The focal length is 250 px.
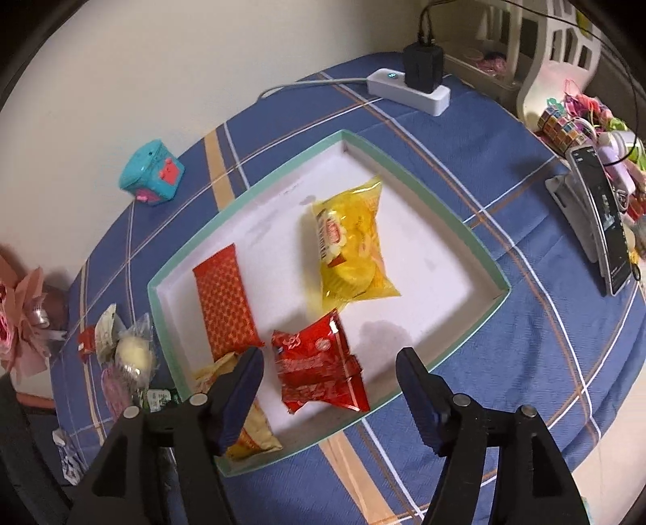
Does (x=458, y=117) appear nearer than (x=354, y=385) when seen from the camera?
No

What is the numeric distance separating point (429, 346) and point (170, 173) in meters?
0.416

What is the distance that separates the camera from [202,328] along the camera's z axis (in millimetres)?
237

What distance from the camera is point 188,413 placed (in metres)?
0.065

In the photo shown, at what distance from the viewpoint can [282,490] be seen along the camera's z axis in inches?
6.76

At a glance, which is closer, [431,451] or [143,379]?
[431,451]

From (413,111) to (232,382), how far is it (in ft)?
1.170

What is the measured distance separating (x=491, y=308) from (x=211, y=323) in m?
0.251

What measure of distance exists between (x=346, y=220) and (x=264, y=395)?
16.6 cm

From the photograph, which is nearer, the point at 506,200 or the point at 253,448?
the point at 253,448

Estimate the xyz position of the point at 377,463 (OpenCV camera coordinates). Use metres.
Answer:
(0.042, 0.150, 0.165)

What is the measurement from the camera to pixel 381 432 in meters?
0.173

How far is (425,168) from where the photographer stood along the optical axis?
0.231m

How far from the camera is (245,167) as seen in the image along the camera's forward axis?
0.290 m

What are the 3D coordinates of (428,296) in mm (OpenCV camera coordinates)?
(85, 11, 194)

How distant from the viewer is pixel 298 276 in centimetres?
22.8

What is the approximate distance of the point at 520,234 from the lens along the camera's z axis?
0.187 m

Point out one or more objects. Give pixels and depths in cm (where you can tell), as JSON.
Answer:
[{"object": "pink flower", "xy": [19, 327]}, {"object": "yellow snack bag", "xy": [355, 246], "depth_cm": 16.9}, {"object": "teal toy box", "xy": [152, 173], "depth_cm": 26.8}, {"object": "stand", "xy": [577, 219]}, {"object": "red snack bag", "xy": [318, 369], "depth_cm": 15.6}, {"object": "tan-and-yellow pack", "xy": [250, 432], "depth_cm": 16.3}]
